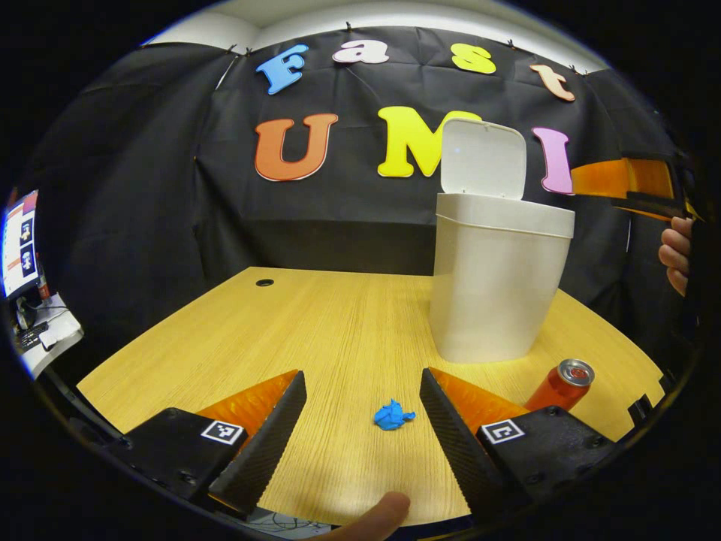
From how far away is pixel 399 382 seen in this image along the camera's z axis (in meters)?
0.284

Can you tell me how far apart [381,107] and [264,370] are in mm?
844

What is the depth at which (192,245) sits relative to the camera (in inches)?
27.80

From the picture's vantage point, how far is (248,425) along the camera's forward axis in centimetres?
7.4

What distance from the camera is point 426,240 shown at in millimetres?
684

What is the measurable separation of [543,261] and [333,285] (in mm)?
484

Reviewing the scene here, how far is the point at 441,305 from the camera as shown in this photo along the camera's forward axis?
0.347 metres

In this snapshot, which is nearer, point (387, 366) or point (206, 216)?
point (387, 366)

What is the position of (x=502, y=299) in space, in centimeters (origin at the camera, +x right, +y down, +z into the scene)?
(18.2, 4.1, 26.8)

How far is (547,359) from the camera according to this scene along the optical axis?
29.1 centimetres

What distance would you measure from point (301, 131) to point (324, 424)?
0.839 m

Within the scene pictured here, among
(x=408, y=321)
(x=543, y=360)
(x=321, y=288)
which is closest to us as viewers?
(x=543, y=360)

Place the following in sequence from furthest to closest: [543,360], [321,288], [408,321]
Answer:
1. [321,288]
2. [408,321]
3. [543,360]

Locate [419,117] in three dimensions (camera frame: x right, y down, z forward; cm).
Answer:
(18.1, -55.4, 60.0)

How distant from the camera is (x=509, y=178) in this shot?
36.9cm

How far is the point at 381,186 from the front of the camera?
671 mm

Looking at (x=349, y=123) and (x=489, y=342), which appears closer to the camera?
(x=489, y=342)

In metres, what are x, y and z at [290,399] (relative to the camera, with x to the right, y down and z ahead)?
(-0.038, 0.077, 0.106)

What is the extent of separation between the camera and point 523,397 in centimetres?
22.3

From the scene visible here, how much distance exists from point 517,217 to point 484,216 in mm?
43

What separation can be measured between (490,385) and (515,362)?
0.259ft

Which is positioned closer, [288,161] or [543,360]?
[543,360]

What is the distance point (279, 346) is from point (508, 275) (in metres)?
0.354
